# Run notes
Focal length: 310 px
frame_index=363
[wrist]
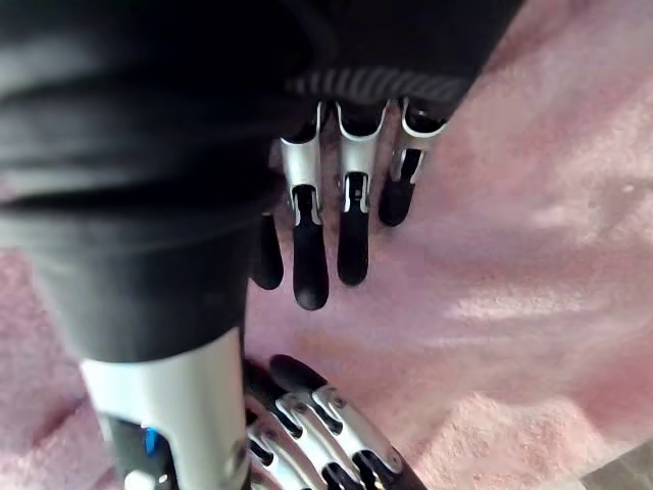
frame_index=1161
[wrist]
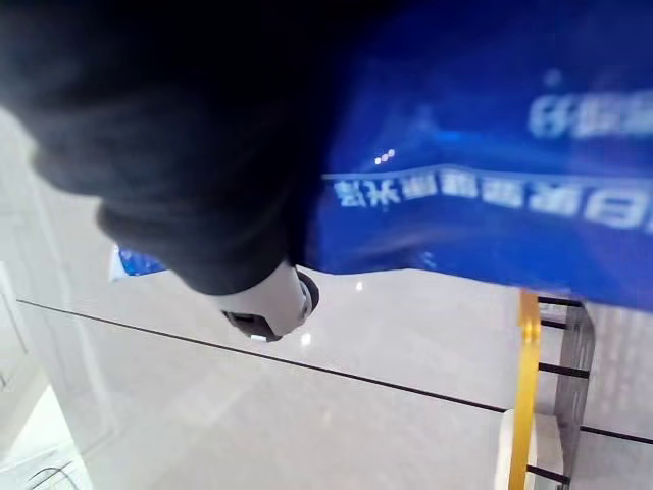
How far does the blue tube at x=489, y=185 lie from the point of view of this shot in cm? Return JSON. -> {"estimate_cm": 5.6}
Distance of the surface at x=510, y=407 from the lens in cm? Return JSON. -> {"estimate_cm": 36.0}
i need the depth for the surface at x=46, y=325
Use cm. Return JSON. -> {"estimate_cm": 64.1}
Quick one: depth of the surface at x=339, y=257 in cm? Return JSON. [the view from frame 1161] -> {"estimate_cm": 8.2}
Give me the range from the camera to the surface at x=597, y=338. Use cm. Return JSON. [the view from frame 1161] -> {"estimate_cm": 30.9}
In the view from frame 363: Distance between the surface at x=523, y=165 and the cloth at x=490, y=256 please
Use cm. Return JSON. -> {"estimate_cm": 5.5}
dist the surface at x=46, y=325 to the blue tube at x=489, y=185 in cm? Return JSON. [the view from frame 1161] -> {"estimate_cm": 85.0}
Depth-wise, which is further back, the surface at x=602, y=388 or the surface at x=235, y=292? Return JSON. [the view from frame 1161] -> {"estimate": "surface at x=602, y=388"}
